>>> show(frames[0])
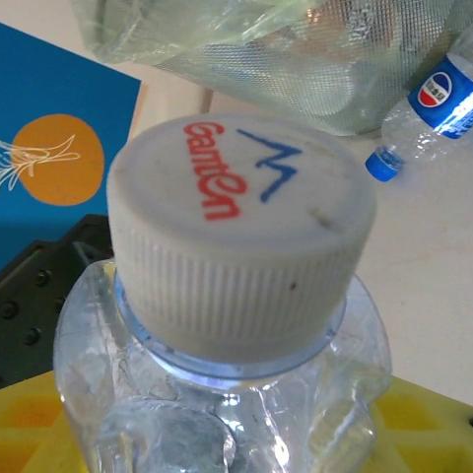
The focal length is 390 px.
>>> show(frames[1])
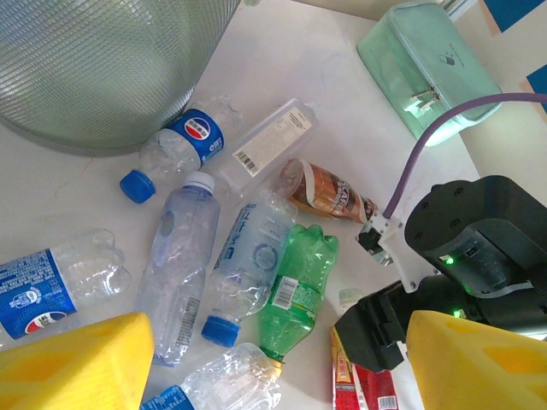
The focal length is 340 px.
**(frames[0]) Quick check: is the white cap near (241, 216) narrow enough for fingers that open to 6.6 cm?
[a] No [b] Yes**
[b]

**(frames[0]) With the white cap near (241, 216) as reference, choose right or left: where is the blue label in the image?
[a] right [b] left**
[a]

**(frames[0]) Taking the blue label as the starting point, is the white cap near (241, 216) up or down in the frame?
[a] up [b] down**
[b]

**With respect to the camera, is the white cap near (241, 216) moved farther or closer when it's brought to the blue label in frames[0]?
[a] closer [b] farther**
[b]

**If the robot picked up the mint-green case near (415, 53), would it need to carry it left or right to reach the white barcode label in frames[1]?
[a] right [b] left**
[b]

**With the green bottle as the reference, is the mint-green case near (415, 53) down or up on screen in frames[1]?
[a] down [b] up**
[b]

